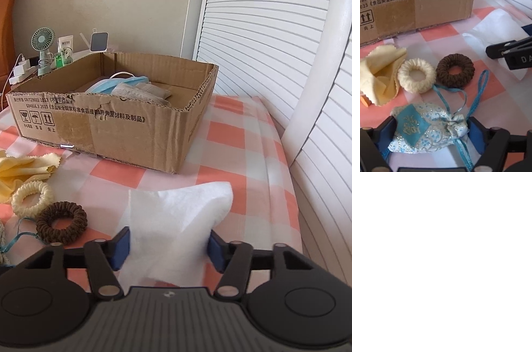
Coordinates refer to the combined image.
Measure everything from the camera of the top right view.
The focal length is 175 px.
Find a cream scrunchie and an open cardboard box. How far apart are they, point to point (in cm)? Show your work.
Cream scrunchie: pixel (403, 80), depth ≈ 17.7 cm
Open cardboard box: pixel (391, 14), depth ≈ 21.4 cm
Difference across the image ≈ 8.9 cm
Depth difference = 21.4 − 17.7 = 3.7 cm
Distance = √(difference across the image² + depth difference²) = √(8.9² + 3.7²) = 9.6 cm
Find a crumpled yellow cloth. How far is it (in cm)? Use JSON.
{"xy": [363, 75], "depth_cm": 15.6}
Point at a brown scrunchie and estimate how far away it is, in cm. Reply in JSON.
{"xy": [467, 70], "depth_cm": 19.6}
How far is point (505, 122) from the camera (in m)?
0.167
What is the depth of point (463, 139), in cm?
14.2
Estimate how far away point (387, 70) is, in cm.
19.5
